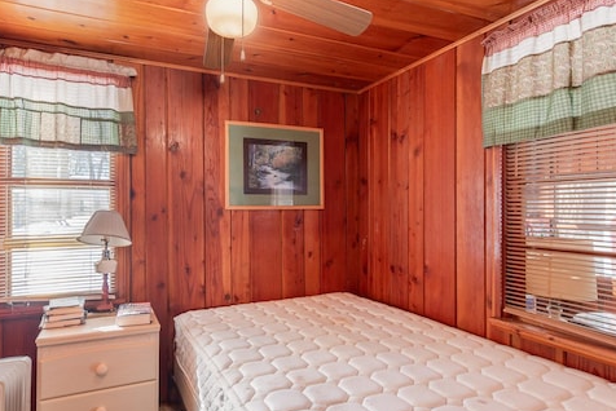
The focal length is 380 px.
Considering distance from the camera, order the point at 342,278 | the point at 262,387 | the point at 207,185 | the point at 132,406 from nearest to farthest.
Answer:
1. the point at 262,387
2. the point at 132,406
3. the point at 207,185
4. the point at 342,278

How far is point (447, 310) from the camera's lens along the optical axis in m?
2.40

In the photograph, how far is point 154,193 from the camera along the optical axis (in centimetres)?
244

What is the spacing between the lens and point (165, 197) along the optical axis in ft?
8.13

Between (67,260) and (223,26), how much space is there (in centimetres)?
176

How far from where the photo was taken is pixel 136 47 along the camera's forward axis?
2225mm

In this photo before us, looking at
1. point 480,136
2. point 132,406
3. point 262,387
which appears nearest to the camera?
point 262,387

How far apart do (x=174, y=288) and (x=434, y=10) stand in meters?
2.24

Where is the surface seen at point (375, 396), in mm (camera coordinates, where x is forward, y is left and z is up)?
(1351, -232, -672)

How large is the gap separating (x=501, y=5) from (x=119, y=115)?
219 centimetres

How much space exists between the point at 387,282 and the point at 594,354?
53.3 inches

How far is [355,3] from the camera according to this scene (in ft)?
6.11

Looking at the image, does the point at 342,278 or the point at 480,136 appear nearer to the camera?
the point at 480,136

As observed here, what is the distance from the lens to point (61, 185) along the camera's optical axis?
7.14 ft

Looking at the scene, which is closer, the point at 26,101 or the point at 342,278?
the point at 26,101

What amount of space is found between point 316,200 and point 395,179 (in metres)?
0.63

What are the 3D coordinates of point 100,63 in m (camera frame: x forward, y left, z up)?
(2.25, 1.30, 0.88)

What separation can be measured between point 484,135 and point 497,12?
23.9 inches

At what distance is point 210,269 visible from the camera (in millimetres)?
2628

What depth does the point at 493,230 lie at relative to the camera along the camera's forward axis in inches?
84.3

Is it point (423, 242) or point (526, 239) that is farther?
point (423, 242)

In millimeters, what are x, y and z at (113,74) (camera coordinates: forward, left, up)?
(2298, 1244, 834)

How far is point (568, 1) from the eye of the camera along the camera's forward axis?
176 centimetres
